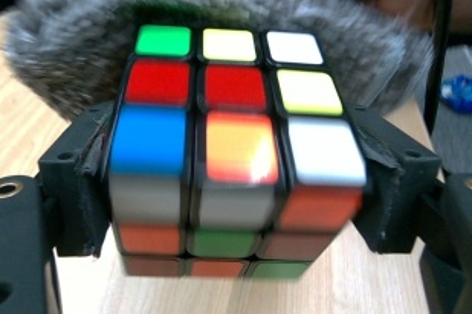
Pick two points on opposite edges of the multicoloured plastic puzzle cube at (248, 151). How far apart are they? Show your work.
Actual span: about 5.0 cm
Opposite edges: (111, 149), (360, 154)
Apparent span = sqrt((360 - 111)^2 + (154 - 149)^2) = 249 px
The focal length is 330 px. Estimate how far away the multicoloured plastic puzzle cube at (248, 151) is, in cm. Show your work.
Depth = focal length * actual span / apparent span = 330 * 5.0 / 249 = 6.6 cm
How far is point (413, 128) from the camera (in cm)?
28.6
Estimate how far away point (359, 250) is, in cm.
21.2
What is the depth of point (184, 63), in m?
0.085
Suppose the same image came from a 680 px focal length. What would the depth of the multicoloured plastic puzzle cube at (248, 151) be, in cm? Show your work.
Depth = focal length * actual span / apparent span = 680 * 5.0 / 249 = 13.7 cm
